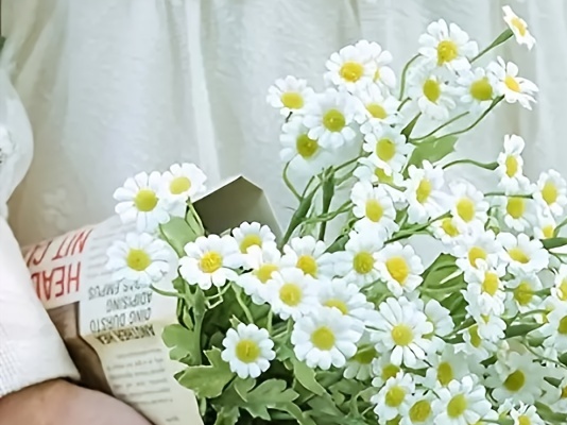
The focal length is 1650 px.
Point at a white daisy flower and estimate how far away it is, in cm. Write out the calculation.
Position in the image: (402, 333)
Edge pixels: (385, 301), (419, 367)
Size in the image = √((419 − 385)² + (367 − 301)²) = 74 px
Real size ≈ 3.7 cm
Distance from the camera = focal length × real size ÷ size in the image = 1650 × 3.7 ÷ 74 = 82.5 cm
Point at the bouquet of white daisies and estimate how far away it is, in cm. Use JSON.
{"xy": [440, 380], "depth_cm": 86.0}
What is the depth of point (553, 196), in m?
0.940
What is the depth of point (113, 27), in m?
1.035
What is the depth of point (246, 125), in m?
1.039
